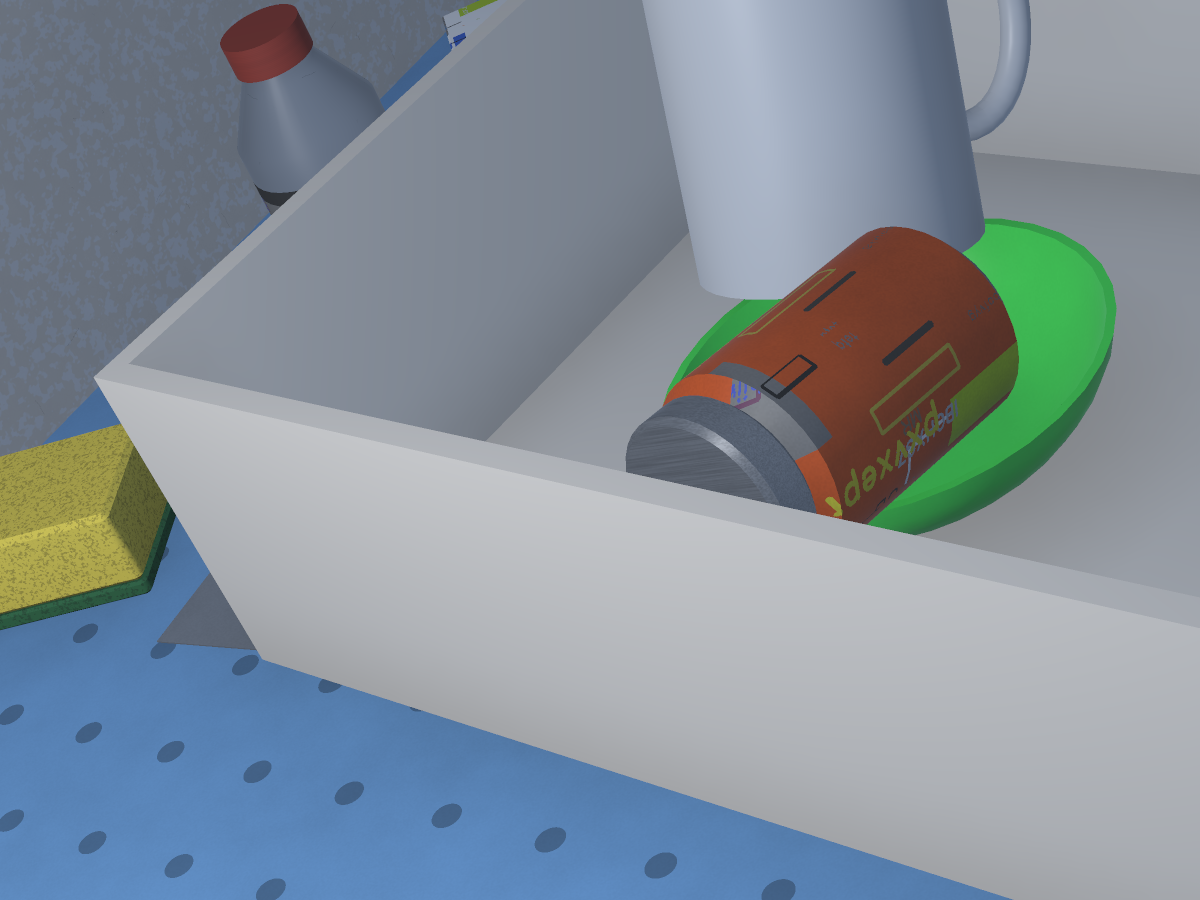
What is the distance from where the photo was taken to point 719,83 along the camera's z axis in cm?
83.9

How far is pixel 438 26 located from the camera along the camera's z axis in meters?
1.659

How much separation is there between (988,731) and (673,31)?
0.266 metres

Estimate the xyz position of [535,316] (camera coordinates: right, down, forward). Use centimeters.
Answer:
(-2.2, -4.6, 98.2)

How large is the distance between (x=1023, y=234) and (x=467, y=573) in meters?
0.218

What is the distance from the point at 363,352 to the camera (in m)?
0.928

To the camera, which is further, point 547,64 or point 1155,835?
point 547,64

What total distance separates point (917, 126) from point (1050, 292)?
74 millimetres

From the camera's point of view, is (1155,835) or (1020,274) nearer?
(1155,835)

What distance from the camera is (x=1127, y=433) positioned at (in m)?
0.846

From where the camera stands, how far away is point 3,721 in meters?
0.958

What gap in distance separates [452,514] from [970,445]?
0.585ft

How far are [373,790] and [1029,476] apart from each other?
217mm

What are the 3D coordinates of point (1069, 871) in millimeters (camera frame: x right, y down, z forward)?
(115, 103, 695)

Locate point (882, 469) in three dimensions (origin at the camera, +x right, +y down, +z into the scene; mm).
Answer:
(76, 5, 767)

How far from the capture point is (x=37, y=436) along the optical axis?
1.457 meters

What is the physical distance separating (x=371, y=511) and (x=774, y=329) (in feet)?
0.415

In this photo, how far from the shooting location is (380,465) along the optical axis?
0.782 m

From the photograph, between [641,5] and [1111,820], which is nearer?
[1111,820]

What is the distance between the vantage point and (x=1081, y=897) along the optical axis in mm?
699

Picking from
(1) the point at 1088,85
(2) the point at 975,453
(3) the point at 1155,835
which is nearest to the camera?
(3) the point at 1155,835

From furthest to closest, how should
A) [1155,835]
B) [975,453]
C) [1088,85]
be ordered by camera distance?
1. [1088,85]
2. [975,453]
3. [1155,835]

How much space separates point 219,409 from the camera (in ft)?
2.697
